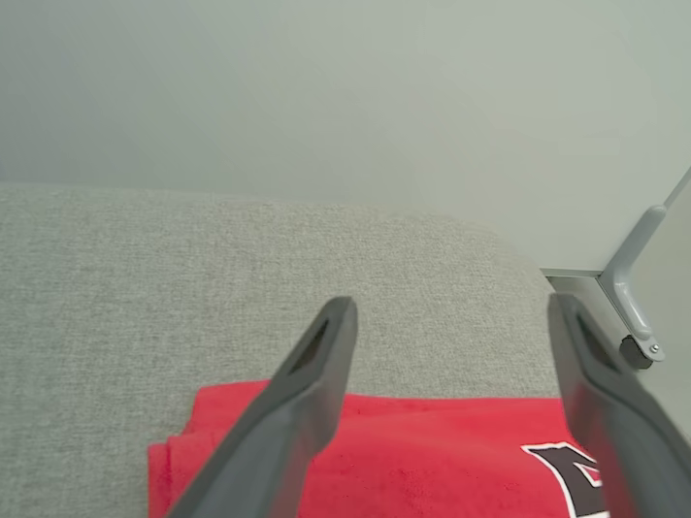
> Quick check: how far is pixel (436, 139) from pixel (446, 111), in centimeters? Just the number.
4.1
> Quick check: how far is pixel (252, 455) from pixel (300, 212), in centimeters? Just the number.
28.1
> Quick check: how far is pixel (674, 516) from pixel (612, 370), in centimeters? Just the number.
2.8
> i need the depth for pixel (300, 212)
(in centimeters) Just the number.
34.7
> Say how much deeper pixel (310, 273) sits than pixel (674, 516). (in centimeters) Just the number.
24.4
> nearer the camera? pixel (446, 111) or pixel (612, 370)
pixel (612, 370)
